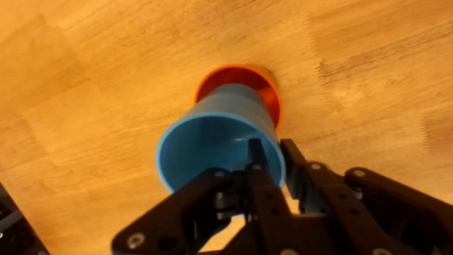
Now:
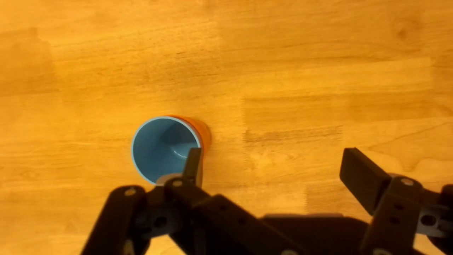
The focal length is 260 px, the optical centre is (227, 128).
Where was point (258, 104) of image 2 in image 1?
[330, 21]
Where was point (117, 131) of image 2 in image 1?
[164, 106]
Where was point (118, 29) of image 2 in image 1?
out of view
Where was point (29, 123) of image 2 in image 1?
[77, 121]
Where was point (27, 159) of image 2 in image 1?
[89, 157]
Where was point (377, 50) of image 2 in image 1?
out of view
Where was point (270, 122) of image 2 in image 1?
[353, 40]
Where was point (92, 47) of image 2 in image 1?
[105, 16]
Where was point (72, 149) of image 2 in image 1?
[126, 137]
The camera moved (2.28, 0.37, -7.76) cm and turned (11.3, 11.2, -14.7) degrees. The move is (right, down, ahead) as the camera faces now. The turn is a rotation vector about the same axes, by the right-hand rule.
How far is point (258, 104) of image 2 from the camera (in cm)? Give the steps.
Match in image 1: (330, 21)
Lens distortion: small
Without the rotation = (330, 21) rotated by (-11.3, -11.2, 14.7) degrees = (286, 101)
Parallax in x = 286 − 258 = 28 px
Pixels from centre = 286 − 227 = 59 px
Depth = (focal length × move right − pixels from centre × move ahead) ÷ parallax = (260 × 2.28 − 59 × (-7.76)) ÷ 28 = (592.8 − (-457.84)) ÷ 28 = 1050.64 ÷ 28 = 37.5 cm
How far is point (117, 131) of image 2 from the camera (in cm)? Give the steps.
Match in image 1: (164, 106)
Lens distortion: small
Without the rotation = (164, 106) rotated by (-11.3, -11.2, 14.7) degrees = (109, 134)
Parallax in x = 109 − 117 = -8 px, too small to triangulate
Depth ≈ 39.8 cm
